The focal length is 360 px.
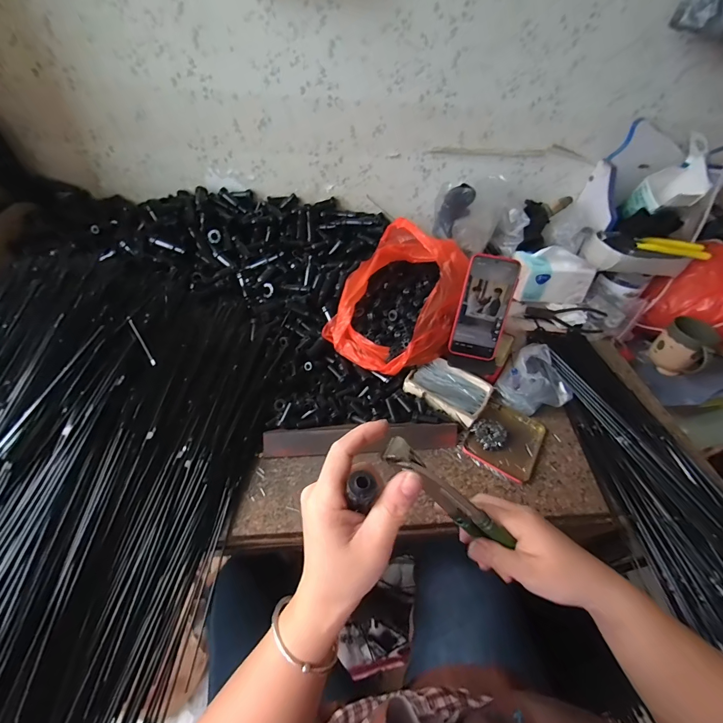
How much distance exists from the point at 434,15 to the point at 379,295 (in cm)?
46.7

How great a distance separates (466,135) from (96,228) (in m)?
0.737

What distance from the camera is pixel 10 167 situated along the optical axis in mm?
679

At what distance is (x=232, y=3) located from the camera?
573mm

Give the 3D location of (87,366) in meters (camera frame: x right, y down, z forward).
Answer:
(-0.353, 0.007, 0.464)

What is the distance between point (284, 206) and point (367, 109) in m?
0.247

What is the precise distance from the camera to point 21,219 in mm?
646

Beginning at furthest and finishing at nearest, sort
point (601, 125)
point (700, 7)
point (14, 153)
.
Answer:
point (601, 125)
point (14, 153)
point (700, 7)

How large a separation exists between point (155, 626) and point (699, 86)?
123.5 centimetres

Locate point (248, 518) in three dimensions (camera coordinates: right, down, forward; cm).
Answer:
(-14.4, 20.0, 46.1)

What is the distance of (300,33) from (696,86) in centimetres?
76.0

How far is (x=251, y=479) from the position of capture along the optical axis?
495mm

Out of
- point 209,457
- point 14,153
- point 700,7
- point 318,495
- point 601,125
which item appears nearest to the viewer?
point 318,495

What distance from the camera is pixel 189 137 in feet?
2.307

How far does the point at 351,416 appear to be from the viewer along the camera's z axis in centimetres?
56.4

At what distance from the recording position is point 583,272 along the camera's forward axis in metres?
0.725

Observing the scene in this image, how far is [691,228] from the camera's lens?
29.73 inches

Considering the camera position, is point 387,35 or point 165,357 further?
point 387,35

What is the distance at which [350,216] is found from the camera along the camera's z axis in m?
0.801

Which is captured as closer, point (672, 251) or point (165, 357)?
point (165, 357)

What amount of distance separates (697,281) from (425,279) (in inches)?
23.15

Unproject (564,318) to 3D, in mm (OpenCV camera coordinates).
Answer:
(431, -90, 767)

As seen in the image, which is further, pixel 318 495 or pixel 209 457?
pixel 209 457
